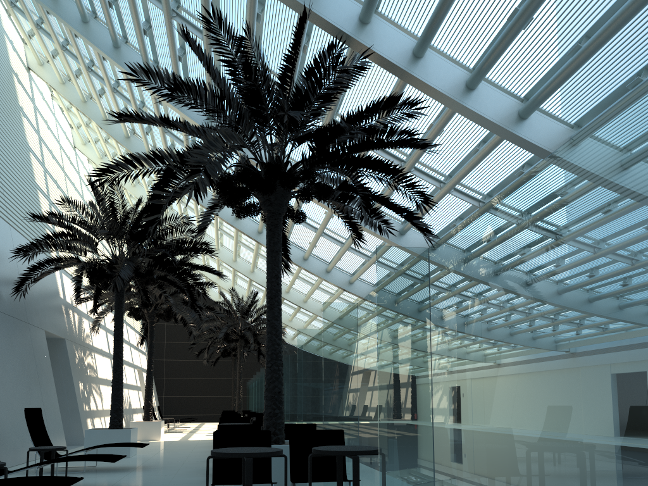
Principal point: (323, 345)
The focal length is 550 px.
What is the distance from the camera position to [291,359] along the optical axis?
13402 millimetres

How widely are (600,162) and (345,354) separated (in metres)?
5.26

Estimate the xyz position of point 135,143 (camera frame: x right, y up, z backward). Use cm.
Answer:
(-674, 724, -1975)

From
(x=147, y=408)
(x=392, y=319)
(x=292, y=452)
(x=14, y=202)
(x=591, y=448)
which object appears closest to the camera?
(x=591, y=448)

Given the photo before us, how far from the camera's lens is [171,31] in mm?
11556

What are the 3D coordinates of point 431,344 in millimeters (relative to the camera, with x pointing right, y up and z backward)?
(984, 10, -5030)

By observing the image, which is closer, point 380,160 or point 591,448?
point 591,448

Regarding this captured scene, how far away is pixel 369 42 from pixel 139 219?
290 inches

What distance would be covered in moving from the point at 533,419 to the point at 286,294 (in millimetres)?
23365

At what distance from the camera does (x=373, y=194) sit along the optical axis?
8475mm

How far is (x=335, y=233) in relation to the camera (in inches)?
695

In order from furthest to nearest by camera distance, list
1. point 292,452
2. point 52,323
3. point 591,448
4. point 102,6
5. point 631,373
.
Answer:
point 52,323 → point 102,6 → point 292,452 → point 591,448 → point 631,373

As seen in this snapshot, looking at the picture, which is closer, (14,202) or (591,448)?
(591,448)

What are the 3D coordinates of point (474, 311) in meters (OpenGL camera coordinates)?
(1.14, 0.26, -4.17)

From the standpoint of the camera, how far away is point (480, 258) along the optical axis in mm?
4091

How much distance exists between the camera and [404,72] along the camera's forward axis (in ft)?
27.9

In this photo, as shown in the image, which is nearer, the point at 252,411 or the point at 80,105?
the point at 80,105

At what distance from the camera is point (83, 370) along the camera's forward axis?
1813 cm

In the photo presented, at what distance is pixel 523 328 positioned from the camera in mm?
3489

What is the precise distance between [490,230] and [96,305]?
13126mm

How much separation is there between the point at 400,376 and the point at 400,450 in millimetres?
658

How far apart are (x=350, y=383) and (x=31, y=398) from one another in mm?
8662

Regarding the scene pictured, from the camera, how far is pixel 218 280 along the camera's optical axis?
31918mm
